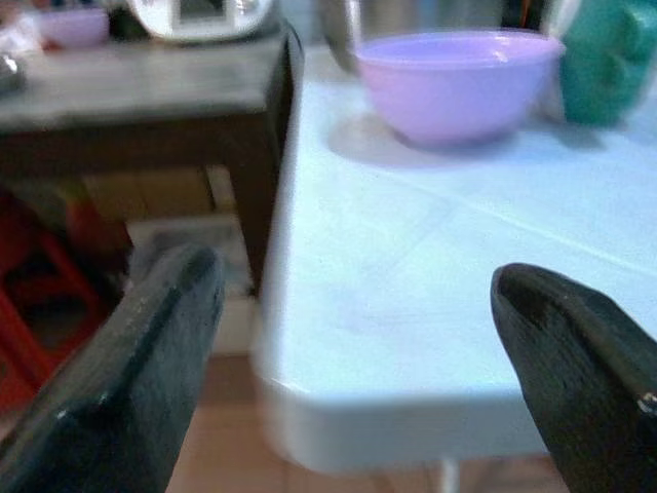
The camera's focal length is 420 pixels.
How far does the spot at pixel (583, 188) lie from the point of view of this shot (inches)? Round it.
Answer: The camera is 10 inches from the spot at pixel (583, 188).
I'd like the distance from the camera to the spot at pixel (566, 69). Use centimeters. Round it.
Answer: About 31 centimeters.
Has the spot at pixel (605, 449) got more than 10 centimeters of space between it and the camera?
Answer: nope
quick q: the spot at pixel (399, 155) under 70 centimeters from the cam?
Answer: yep
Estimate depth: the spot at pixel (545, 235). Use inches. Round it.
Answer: Around 8 inches.
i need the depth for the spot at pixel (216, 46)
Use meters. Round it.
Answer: About 0.79 meters from the camera.
